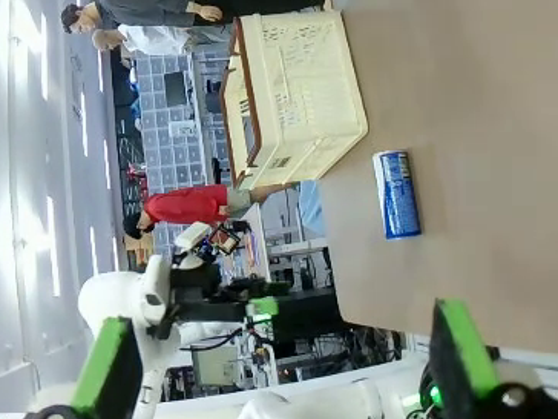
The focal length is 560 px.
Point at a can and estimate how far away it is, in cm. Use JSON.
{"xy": [393, 171], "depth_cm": 80.6}
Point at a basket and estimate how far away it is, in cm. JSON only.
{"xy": [292, 97], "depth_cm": 93.9}
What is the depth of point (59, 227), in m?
5.14
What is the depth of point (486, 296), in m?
0.60
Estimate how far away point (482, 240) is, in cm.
60.5
